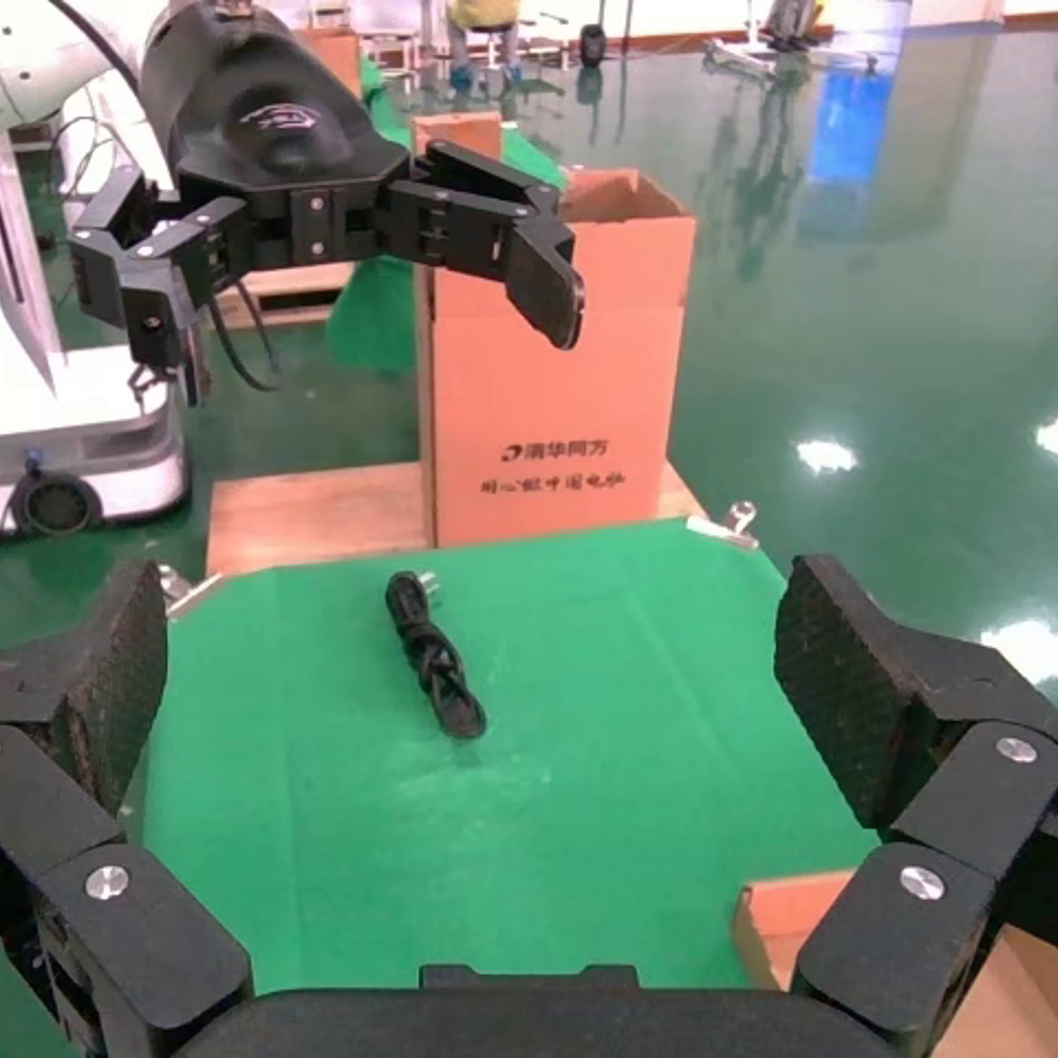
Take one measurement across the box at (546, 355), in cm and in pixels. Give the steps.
Real span ≈ 39.8 cm
Opposite edges: (427, 362), (678, 349)
Span in the image = √((678 - 427)² + (362 - 349)²) = 251 px
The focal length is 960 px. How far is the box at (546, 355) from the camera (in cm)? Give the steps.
Distance = focal length · real span / span in the image = 960 · 39.8 / 251 = 152.2 cm
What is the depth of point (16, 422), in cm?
214.9
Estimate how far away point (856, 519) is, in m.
2.09
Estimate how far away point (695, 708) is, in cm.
79.8
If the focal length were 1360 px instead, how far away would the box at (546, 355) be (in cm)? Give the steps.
Distance = focal length · real span / span in the image = 1360 · 39.8 / 251 = 215.6 cm
